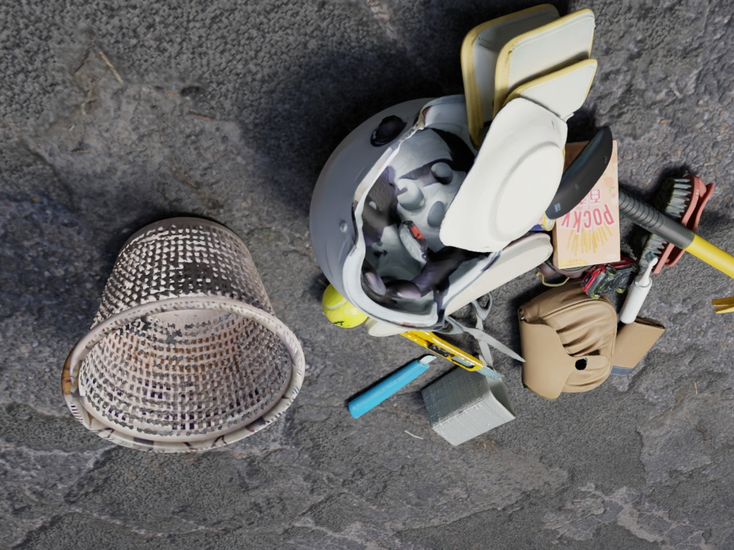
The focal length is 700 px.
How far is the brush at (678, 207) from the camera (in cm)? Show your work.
Edges: (696, 175), (653, 273)
Real span parallel to the image plane ≈ 15.0 cm
Apparent span = √((696 - 653)² + (273 - 175)²) = 107 px
Distance from the camera = focal length × real span / apparent span = 700 × 15.0 / 107 = 98.1 cm
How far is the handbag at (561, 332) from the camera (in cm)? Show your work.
Edges: (572, 280), (572, 392)
Real span parallel to the image plane ≈ 17.0 cm
Apparent span = 392 - 280 = 112 px
Distance from the camera = focal length × real span / apparent span = 700 × 17.0 / 112 = 106.2 cm
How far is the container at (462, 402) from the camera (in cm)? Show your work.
Edges: (428, 419), (504, 385)
Real span parallel to the image plane ≈ 13.2 cm
Apparent span = √((504 - 428)² + (419 - 385)²) = 83 px
Distance from the camera = focal length × real span / apparent span = 700 × 13.2 / 83 = 111.3 cm
